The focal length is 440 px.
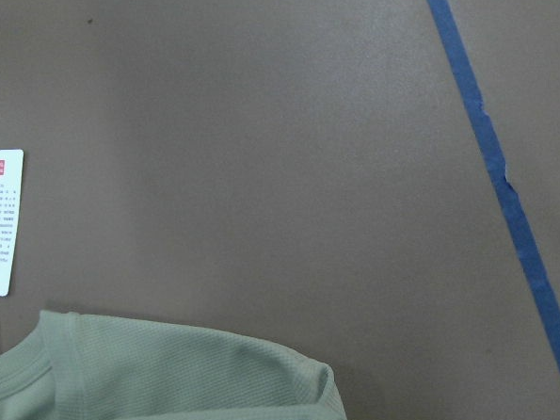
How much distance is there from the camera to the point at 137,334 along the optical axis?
260 millimetres

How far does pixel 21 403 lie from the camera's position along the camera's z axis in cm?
27.1

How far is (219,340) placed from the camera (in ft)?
0.82

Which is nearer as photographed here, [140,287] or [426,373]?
[426,373]

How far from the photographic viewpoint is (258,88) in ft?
0.89

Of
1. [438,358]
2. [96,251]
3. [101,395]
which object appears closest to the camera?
[438,358]

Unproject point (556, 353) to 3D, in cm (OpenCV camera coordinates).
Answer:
(13.9, 7.2, 21.8)

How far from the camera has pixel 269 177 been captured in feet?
0.86

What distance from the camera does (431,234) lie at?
9.38 inches

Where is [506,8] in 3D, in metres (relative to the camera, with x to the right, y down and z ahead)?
(0.128, -0.113, 0.245)

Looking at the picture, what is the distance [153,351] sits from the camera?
0.26m

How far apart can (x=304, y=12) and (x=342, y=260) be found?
0.506ft

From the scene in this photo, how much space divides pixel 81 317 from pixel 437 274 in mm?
211

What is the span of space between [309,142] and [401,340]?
123 millimetres

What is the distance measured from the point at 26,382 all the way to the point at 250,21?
0.881ft

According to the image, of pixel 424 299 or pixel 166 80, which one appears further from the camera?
pixel 166 80

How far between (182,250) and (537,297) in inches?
7.84

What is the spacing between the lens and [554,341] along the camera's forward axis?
0.22 metres

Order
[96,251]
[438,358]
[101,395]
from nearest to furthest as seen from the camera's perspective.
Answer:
[438,358] < [101,395] < [96,251]

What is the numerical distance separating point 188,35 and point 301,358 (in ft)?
0.70

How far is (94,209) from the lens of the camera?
11.20 inches

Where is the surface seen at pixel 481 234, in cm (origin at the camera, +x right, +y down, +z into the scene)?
(10.8, 1.3, 23.3)
